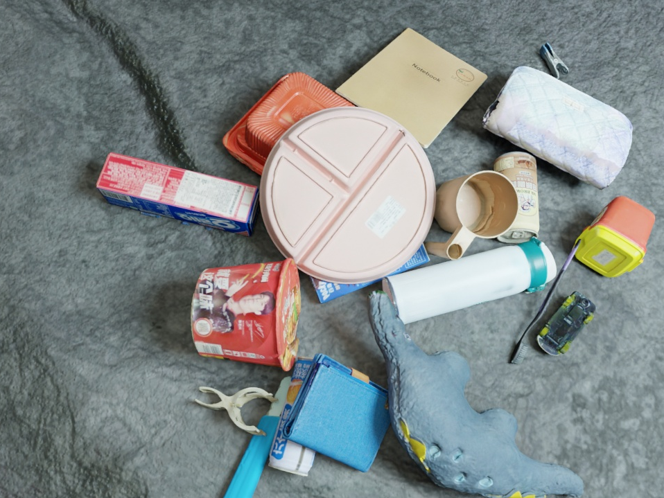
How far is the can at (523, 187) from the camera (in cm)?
87.4
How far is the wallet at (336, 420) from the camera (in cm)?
75.8
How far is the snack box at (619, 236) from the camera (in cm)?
84.9
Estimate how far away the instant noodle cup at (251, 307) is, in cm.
77.4
